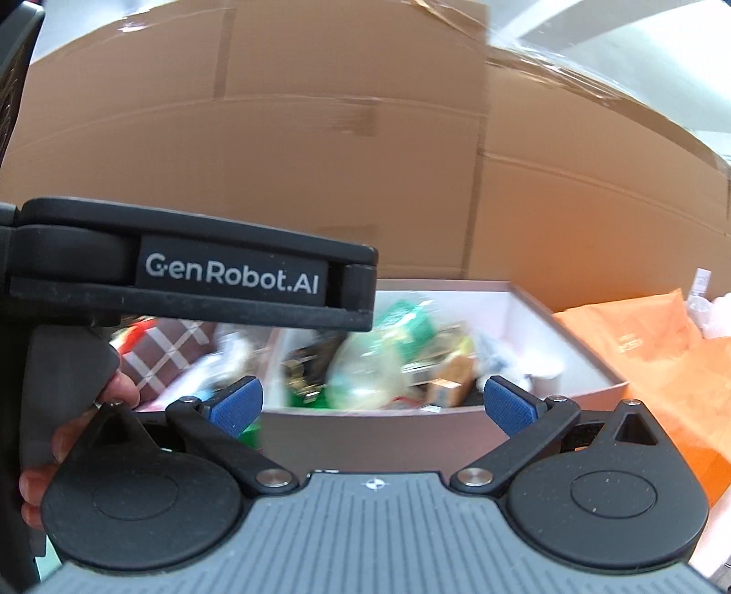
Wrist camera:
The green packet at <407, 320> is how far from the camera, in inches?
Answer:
Close to 15.2 inches.
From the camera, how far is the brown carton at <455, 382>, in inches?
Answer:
Depth: 11.8 inches.
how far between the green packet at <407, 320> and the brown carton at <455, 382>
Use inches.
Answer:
About 4.2 inches, straight-line.
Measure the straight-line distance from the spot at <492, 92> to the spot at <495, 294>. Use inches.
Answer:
Estimated: 10.7 inches.
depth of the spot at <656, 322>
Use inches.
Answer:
Close to 15.3 inches.
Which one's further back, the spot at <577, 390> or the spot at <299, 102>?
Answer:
It would be the spot at <299, 102>.
